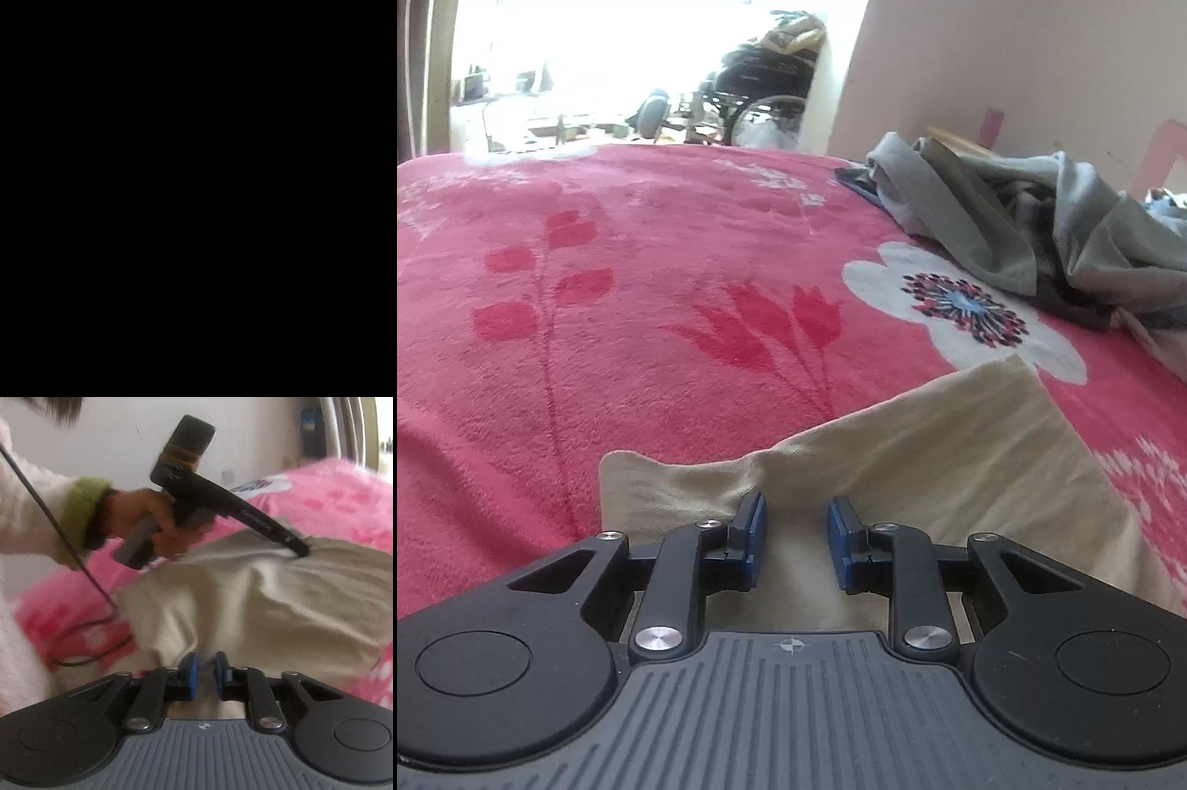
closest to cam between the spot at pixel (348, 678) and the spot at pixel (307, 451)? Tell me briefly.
That would be the spot at pixel (348, 678).
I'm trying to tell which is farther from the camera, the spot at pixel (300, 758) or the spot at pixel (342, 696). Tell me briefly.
The spot at pixel (342, 696), it's more distant.
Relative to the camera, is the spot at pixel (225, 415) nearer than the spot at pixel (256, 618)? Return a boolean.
False
